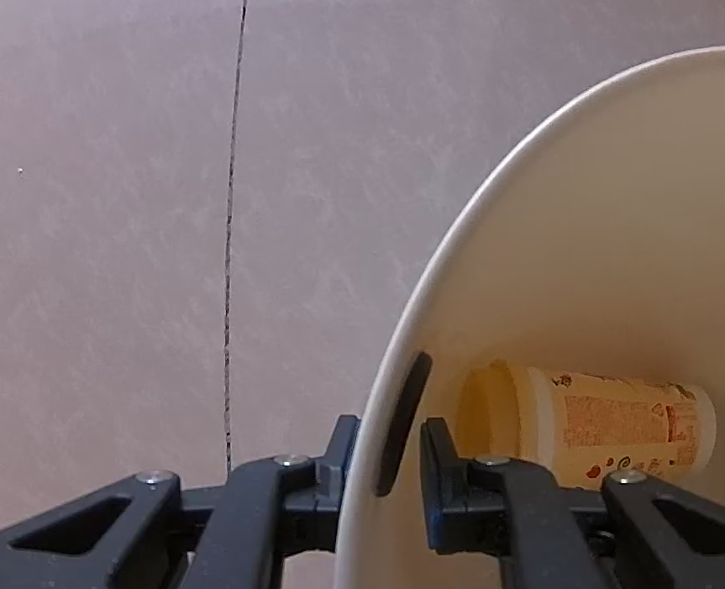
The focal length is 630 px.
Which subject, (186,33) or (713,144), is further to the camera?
(186,33)

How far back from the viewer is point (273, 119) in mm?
420

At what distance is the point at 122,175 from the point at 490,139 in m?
0.256

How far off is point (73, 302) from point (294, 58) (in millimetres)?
232

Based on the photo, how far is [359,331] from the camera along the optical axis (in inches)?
14.90

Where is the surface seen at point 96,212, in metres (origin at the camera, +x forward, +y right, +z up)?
(0.405, -0.185, 0.056)

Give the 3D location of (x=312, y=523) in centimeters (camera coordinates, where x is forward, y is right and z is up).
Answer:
(9.8, -0.9, -3.8)

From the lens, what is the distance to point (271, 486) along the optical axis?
9.5 centimetres

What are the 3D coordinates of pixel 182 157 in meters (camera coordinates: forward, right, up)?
(0.413, -0.125, 0.094)

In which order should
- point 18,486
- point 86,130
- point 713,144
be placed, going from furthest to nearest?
point 86,130, point 18,486, point 713,144

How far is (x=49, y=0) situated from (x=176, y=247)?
0.943 feet

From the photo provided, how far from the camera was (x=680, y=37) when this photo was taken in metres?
0.439

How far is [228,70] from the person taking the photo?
0.433 metres

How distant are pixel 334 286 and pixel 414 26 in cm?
21.1

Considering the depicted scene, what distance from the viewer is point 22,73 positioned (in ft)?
1.448

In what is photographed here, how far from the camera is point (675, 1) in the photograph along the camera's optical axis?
45.0cm

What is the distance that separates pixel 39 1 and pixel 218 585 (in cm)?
56.5

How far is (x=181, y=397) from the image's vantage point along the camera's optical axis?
1.213 feet

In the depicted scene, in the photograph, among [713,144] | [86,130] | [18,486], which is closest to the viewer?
[713,144]

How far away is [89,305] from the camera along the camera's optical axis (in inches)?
15.22

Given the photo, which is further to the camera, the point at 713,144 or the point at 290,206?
the point at 290,206

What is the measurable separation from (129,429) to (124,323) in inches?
2.69

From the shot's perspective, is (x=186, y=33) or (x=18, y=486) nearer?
(x=18, y=486)
